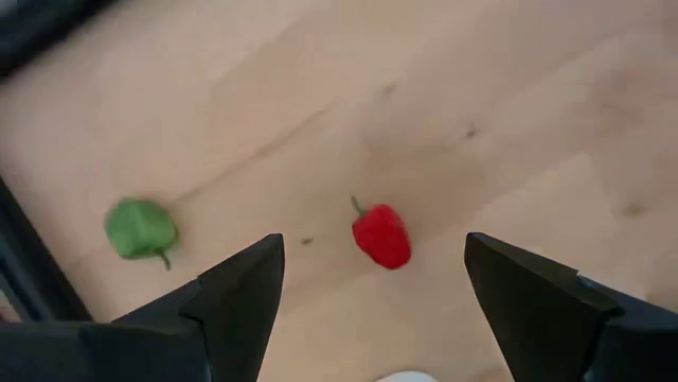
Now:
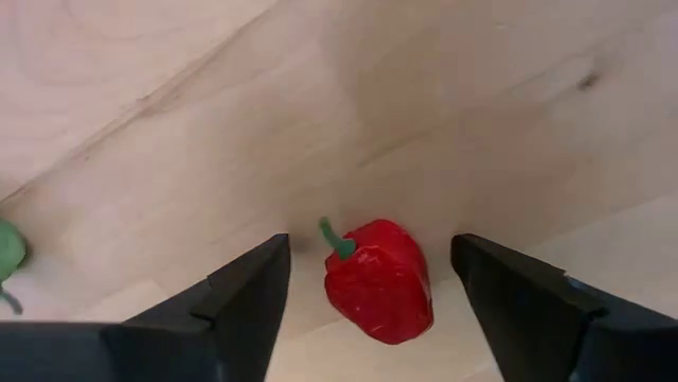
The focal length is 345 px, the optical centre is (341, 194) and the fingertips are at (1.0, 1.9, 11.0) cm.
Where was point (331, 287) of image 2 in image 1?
[355, 230]
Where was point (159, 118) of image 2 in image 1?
[266, 157]
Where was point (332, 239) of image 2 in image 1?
[358, 209]
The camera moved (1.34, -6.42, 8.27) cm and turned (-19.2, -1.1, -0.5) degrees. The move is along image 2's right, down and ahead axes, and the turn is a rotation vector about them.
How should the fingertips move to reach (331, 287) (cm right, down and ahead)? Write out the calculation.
In image 1: (355, 230)
Lens distortion: small
Corrected for the turn = (355, 230) rotated by (19.2, 1.1, 0.5) degrees = (362, 113)
Parallax in y = 113 - 287 = -174 px
Pixels from centre = 113 - 194 = -81 px
Depth = (focal length * move down - pixels from centre * move ahead) / parallax = (345 * (-6.42) - (-81) * 8.27) / (-174) = (-2214.9 - (-669.87)) / (-174) = -1545.03 / (-174) = 8.9 cm
Right of the camera = (x - centre x) * depth / focal length = (331 - 341) * 8.9 / 345 = -0.3 cm
Down from the camera = (y - centre y) * depth / focal length = (287 - 194) * 8.9 / 345 = 2.4 cm
From the fingertips = (right, down, depth) - fingertips = (-0.3, 2.4, 8.9) - (1.0, 1.9, 11.0) = (-1.3, 0.5, -2.1) cm
Between the fingers? yes
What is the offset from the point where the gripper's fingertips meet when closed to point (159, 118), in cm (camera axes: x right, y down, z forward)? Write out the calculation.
In image 1: (266, 157)
Lens distortion: small
Corrected for the turn = (266, 157) rotated by (19.2, 1.1, 0.5) degrees = (267, 30)
Parallax in x = 267 - 159 = 108 px
Pixels from centre = 267 - 341 = -74 px
Depth = (focal length * move right - pixels from centre * move ahead) / parallax = (345 * 1.34 - (-74) * 8.27) / 108 = (462.3 - (-611.98)) / 108 = 1074.28 / 108 = 9.9 cm
Right of the camera = (x - centre x) * depth / focal length = (159 - 341) * 9.9 / 345 = -5.2 cm
Down from the camera = (y - centre y) * depth / focal length = (118 - 194) * 9.9 / 345 = -2.2 cm
From the fingertips = (right, down, depth) - fingertips = (-5.2, -2.2, 9.9) - (1.0, 1.9, 11.0) = (-6.2, -4.1, -1.1) cm
Between the fingers? no
